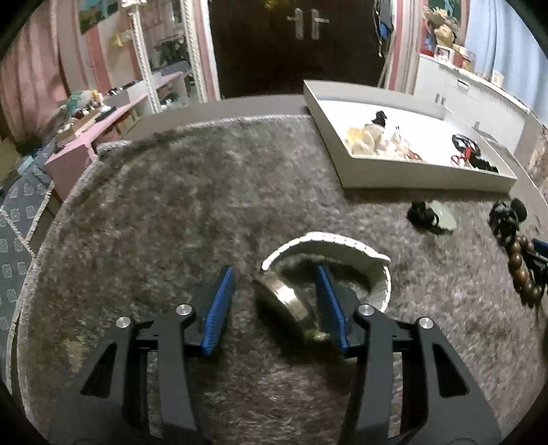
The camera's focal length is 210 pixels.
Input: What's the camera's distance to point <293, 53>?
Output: Seen from the camera, point <293, 53> lies at a depth of 128.3 centimeters.
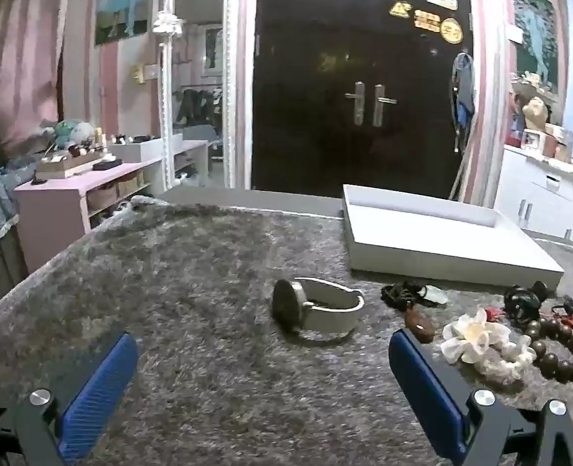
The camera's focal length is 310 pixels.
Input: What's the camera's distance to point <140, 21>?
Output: Seen from the camera, point <140, 21> lies at a depth of 135.2 centimeters.
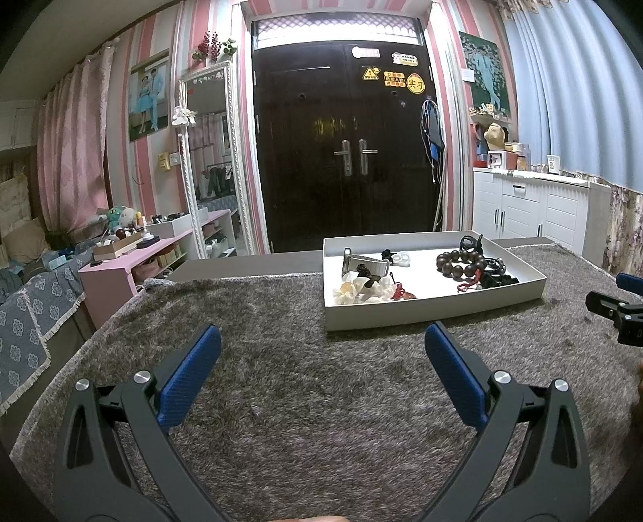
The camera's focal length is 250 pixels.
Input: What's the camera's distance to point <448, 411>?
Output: Seen from the camera, point <448, 411> lies at a depth of 15.1 centimeters.
